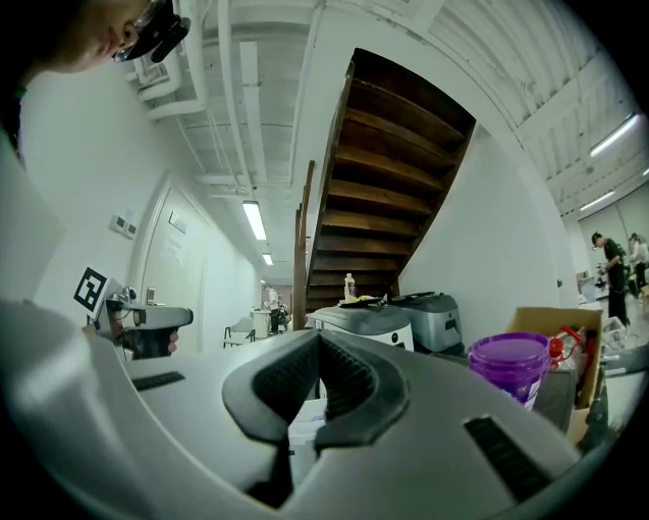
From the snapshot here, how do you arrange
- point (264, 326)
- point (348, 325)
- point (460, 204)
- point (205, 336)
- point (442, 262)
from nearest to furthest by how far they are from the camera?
point (348, 325) → point (460, 204) → point (442, 262) → point (205, 336) → point (264, 326)

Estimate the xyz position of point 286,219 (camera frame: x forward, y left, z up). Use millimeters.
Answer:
(2803, 713, 760)

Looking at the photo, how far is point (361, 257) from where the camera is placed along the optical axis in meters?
1.88

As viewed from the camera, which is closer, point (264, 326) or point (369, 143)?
point (369, 143)

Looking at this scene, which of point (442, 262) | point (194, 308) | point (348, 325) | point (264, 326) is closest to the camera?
point (348, 325)

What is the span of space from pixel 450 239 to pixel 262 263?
4.00m

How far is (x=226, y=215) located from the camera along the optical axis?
7.816ft

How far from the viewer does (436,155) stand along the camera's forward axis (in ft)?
3.34

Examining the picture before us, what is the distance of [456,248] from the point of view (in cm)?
119.8

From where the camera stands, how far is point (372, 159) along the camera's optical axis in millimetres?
1046

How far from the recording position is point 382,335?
2.289ft

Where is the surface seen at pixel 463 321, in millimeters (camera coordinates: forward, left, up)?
(1066, -1260, -569)

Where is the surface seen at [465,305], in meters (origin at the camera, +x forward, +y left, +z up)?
(1.080, -1.276, -0.419)

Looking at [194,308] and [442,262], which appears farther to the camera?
[194,308]

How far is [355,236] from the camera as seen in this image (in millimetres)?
1626

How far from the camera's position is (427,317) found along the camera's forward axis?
1.01 m

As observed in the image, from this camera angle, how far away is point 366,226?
142.6 centimetres

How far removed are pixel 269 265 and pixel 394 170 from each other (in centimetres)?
369.3

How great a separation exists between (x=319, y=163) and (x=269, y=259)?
9.877 feet

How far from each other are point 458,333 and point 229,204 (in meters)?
3.40

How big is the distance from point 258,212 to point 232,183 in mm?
577

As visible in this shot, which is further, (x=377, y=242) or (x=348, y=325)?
(x=377, y=242)

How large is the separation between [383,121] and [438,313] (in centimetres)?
152.0
